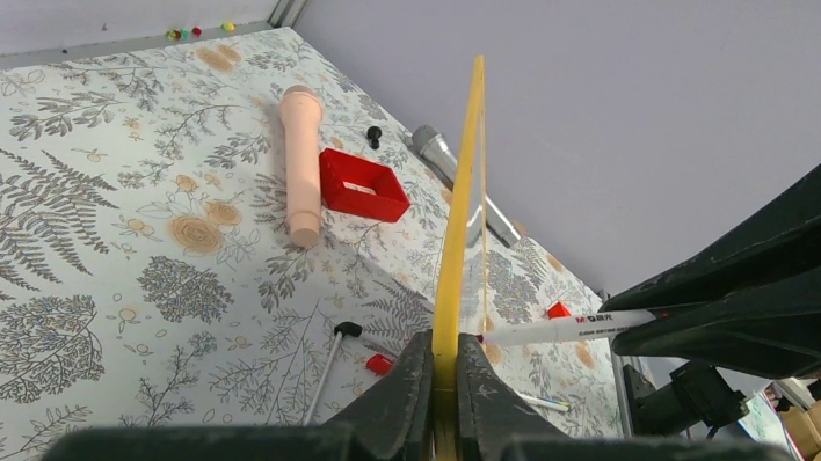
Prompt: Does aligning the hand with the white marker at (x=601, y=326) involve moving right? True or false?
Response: true

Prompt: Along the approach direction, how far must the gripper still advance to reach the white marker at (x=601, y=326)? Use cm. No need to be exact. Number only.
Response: 3

